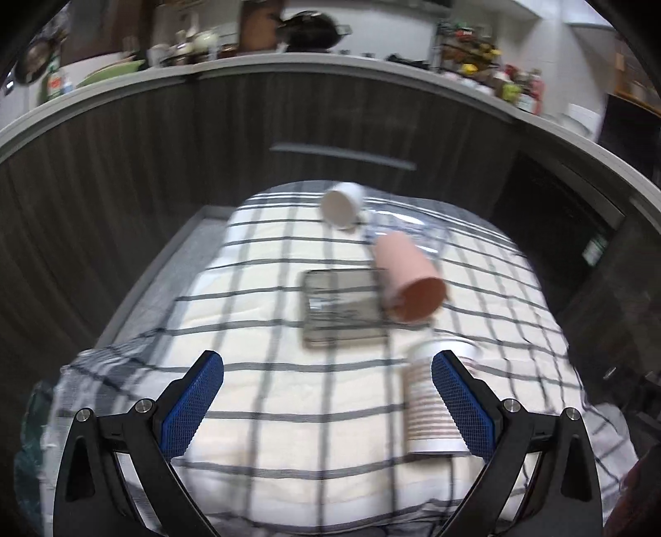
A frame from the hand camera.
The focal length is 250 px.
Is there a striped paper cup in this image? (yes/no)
Yes.
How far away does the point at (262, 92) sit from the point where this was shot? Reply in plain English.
That's 30.6 inches.
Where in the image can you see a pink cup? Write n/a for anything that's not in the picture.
(409, 277)
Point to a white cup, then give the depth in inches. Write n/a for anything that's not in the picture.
(341, 205), 15.2 inches
